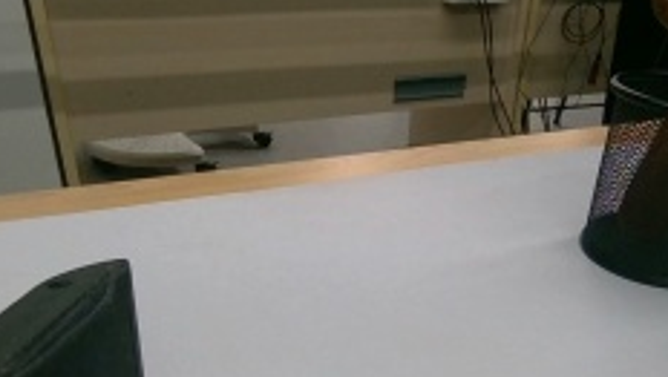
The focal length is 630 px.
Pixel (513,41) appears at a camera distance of 164.5 centimetres.
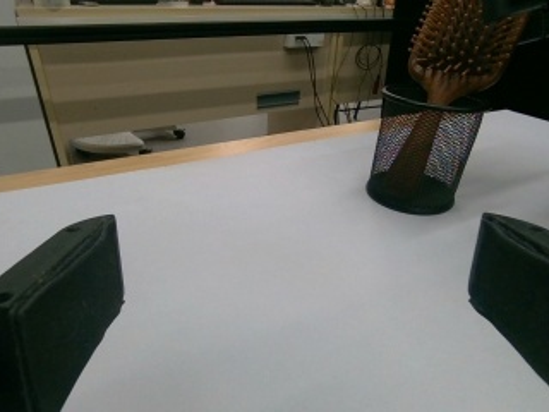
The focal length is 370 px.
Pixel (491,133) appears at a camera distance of 55.2 centimetres.
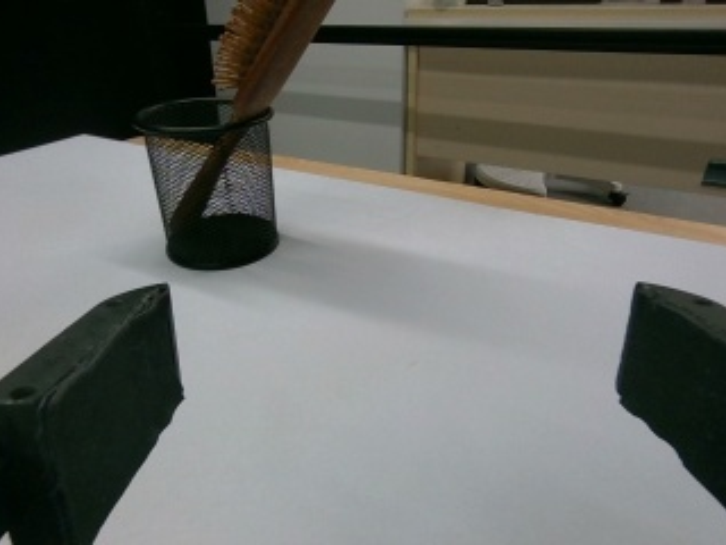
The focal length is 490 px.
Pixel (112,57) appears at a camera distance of 144.7 centimetres.
